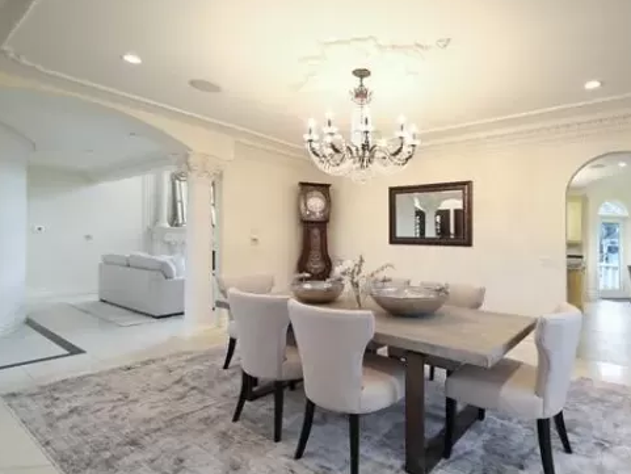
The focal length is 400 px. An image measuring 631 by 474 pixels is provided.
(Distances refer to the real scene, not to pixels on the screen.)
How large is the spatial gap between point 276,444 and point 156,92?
3103 mm

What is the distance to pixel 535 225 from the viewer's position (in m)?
4.10

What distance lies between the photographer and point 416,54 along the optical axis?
106 inches

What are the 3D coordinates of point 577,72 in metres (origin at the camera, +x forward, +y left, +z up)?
(2.77, -1.96, 1.23)

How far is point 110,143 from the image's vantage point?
6.62 metres

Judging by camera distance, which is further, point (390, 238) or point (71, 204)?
point (71, 204)

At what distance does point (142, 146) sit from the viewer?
6.69m

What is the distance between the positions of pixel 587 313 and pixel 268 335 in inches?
251

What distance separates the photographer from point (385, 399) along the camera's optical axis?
2.11 metres

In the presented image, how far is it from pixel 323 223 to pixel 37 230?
628cm

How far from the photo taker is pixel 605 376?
3192mm

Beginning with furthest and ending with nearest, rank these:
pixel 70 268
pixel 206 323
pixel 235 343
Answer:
pixel 70 268, pixel 206 323, pixel 235 343

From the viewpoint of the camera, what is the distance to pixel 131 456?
2.45 metres

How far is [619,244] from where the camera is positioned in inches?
327

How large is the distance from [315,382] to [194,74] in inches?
100

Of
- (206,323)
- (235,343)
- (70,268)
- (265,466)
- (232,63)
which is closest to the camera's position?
(265,466)

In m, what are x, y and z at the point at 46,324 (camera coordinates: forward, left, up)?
(6.13, 3.54, -1.21)

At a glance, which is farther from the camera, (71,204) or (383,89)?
(71,204)

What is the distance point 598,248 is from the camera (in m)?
8.26

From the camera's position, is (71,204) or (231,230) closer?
(231,230)

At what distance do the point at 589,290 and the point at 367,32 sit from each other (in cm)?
838

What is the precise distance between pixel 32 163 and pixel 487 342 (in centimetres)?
927

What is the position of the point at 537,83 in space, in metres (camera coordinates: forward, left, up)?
(3.02, -1.78, 1.23)
